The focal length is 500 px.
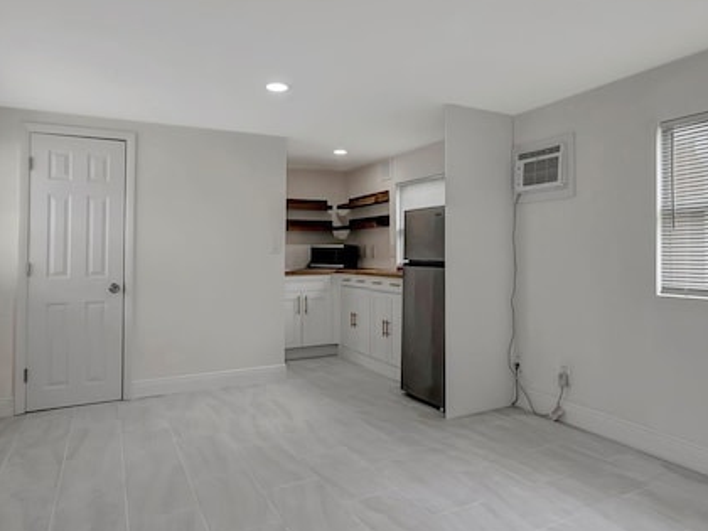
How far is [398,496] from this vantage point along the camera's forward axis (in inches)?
98.3

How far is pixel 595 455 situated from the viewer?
2.97m

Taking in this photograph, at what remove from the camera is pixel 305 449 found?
311 centimetres

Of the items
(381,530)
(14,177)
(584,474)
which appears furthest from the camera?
(14,177)

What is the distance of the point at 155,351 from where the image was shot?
13.8 ft

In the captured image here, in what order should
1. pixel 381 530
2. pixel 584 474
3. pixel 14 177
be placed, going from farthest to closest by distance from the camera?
pixel 14 177
pixel 584 474
pixel 381 530

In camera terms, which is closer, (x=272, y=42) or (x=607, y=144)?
(x=272, y=42)

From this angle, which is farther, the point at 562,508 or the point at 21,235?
the point at 21,235

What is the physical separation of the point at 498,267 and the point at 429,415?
4.10 ft

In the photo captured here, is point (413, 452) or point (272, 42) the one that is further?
point (413, 452)

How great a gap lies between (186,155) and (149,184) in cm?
40

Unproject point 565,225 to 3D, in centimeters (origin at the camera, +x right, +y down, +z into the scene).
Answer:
(151, -29, 351)

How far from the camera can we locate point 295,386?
4.49 m

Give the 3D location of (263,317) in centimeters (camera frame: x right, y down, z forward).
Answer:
(-83, 48, 465)

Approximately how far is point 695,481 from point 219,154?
161 inches

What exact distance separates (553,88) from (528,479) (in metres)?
2.45

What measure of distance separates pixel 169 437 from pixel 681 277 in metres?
3.30

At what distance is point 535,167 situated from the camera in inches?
146

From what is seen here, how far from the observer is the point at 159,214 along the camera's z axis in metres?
4.20

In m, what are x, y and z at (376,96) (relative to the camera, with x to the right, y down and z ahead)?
(0.16, -1.18, 3.44)

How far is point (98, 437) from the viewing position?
3304 millimetres

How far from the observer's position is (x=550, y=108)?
11.9 ft

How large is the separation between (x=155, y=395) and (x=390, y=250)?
114 inches
